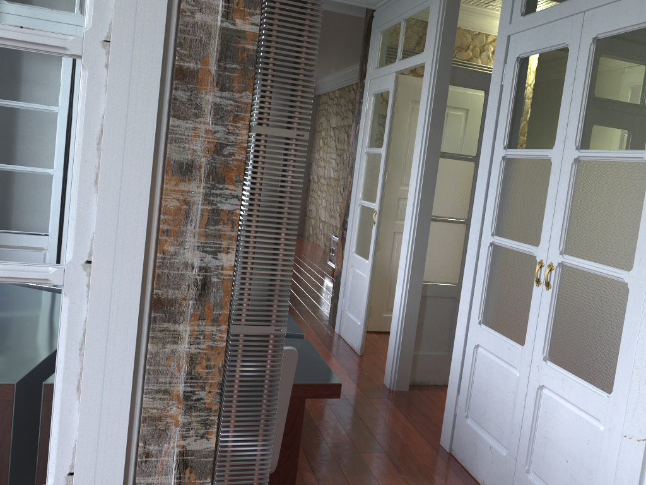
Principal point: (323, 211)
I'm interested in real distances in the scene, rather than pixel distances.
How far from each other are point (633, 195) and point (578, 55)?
0.66m

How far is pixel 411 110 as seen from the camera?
4886mm

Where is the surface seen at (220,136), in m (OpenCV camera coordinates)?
(-0.20, -0.15, 1.09)

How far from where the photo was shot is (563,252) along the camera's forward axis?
7.57 ft

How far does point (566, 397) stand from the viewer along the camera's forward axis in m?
2.20

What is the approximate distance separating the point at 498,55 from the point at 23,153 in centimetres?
242

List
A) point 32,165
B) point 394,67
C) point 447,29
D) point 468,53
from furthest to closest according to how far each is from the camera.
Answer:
point 468,53, point 394,67, point 447,29, point 32,165

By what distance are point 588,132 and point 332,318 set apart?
328cm

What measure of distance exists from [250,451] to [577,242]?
1.63m

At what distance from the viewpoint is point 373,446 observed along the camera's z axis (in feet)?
9.63

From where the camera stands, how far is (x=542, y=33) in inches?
99.9

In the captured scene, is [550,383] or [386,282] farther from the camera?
[386,282]

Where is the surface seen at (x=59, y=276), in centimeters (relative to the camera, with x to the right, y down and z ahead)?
(-50, 12, 106)

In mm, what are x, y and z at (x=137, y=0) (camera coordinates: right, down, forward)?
(-344, -390, 1034)

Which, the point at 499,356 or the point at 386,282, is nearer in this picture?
the point at 499,356

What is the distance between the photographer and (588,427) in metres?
2.09

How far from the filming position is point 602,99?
217 centimetres

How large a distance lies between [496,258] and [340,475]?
1.27 m

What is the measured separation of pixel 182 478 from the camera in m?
1.15

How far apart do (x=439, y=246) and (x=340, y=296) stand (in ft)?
4.28

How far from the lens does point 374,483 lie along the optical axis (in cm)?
259

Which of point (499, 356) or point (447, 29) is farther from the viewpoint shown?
point (447, 29)

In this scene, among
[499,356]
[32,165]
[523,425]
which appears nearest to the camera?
[32,165]
